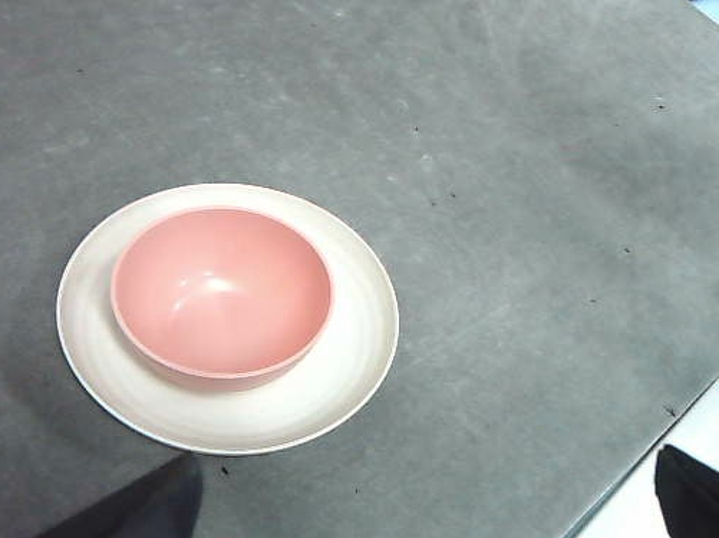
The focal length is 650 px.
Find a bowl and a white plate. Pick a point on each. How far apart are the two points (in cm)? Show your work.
Bowl: pixel (221, 289), depth ~ 43.2 cm
White plate: pixel (282, 413), depth ~ 39.6 cm
Difference across the image ~ 9.1 cm
Depth difference = 43.2 - 39.6 = 3.6 cm
Straight-line distance = sqrt(difference across the image**2 + depth difference**2) = sqrt(9.1**2 + 3.6**2) = 9.8 cm
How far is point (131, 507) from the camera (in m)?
0.10
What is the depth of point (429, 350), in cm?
45.9
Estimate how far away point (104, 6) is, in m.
0.57
